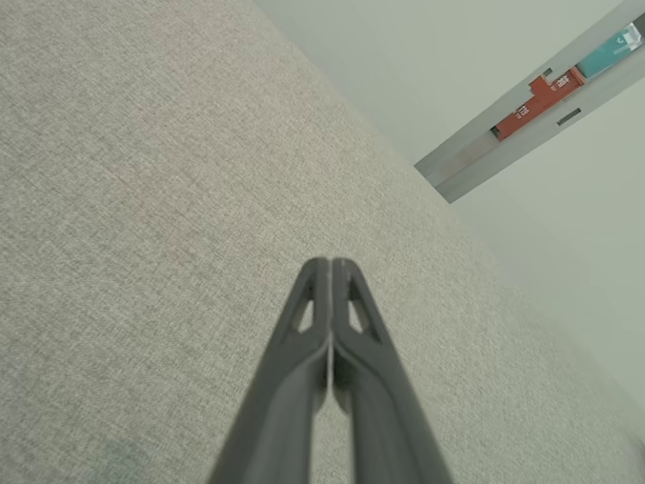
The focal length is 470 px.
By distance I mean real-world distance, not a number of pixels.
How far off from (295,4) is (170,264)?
59.4 cm

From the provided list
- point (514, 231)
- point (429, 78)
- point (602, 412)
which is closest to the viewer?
point (602, 412)

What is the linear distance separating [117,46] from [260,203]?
112 millimetres

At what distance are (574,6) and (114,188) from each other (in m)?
0.658

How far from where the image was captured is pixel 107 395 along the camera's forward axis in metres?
0.155

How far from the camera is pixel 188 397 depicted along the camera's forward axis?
172mm

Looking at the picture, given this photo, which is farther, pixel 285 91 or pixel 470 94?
pixel 470 94

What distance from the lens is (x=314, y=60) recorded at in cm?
70.9

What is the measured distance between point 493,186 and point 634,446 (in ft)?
1.440

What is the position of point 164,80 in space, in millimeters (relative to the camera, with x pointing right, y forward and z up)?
(-86, 251, 89)

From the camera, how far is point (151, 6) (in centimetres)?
28.4

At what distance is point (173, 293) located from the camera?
188mm

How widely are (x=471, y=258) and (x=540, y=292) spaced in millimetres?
546

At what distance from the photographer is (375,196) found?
1.138ft

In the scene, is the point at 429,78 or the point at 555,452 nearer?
the point at 555,452

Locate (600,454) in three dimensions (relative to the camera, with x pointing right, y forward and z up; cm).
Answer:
(23.5, 38.3, -18.0)

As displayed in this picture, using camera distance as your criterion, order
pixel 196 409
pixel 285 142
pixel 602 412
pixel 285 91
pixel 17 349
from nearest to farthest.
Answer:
pixel 17 349 < pixel 196 409 < pixel 285 142 < pixel 285 91 < pixel 602 412

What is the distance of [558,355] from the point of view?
442 millimetres

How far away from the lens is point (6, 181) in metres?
0.165

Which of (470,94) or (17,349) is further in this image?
(470,94)

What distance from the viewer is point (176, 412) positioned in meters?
0.167

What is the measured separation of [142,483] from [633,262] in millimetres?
895

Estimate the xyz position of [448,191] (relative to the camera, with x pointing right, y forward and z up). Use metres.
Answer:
(0.218, 0.800, 0.089)
